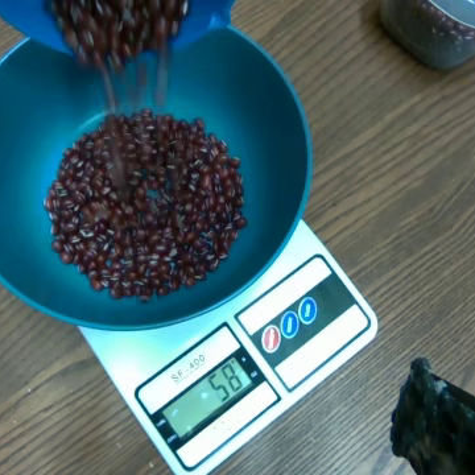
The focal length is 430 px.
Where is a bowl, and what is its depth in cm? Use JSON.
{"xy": [36, 106], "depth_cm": 23.8}
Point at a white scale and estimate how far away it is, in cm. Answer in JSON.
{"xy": [209, 374], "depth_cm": 25.1}
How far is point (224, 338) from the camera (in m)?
0.256
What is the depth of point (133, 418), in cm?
26.2
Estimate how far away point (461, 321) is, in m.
0.281
